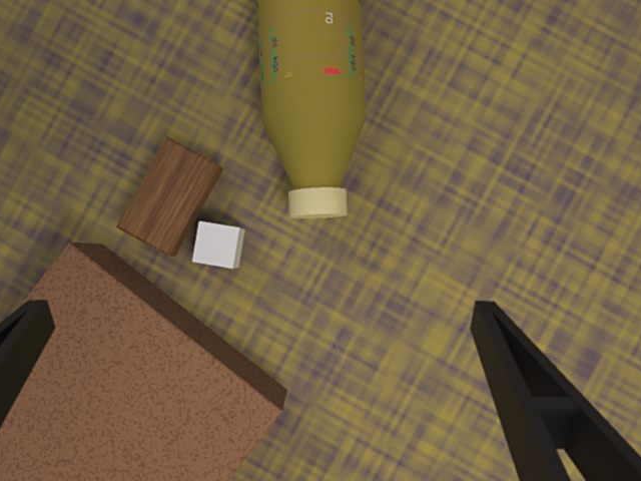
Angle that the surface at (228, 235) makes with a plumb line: 90°
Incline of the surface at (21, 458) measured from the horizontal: 0°
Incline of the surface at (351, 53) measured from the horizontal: 47°
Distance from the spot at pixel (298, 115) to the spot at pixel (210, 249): 85 mm
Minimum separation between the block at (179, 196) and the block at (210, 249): 7 mm
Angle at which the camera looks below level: 89°
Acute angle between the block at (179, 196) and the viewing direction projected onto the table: 28°
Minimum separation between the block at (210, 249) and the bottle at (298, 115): 28 mm
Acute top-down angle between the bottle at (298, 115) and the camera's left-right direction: 88°
